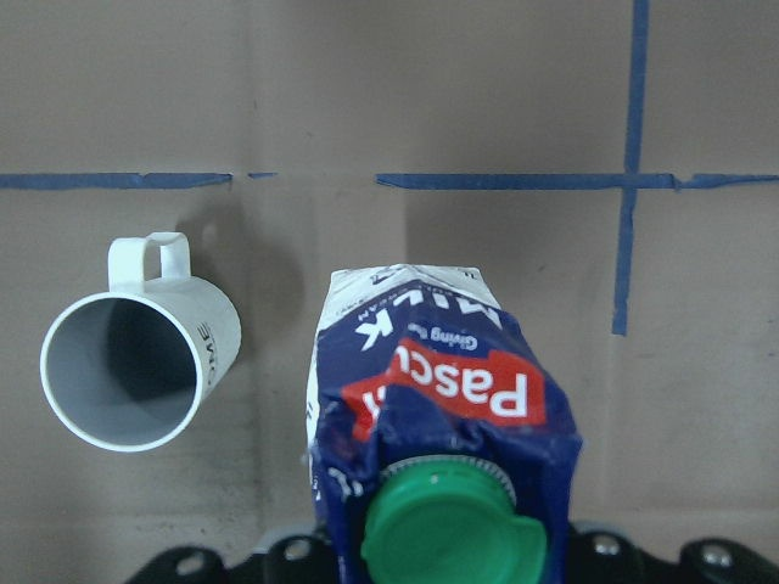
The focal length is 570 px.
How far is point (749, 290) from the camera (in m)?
0.382
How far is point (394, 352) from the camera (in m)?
0.138
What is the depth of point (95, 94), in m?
0.348
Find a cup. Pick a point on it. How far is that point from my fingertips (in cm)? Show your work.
Where the fingertips would meet: at (434, 497), depth: about 16.0 cm
Cup: at (134, 355), depth: about 37.2 cm
Forward = object depth - fingertip depth = 37.2 - 16.0 = 21.2 cm
Right of the fingertips: about -18.1 cm
Down from the fingertips: about -1.7 cm
Straight-line distance = sqrt(forward^2 + right^2 + down^2) = sqrt(21.2^2 + (-18.1)^2 + (-1.7)^2) = 27.9 cm
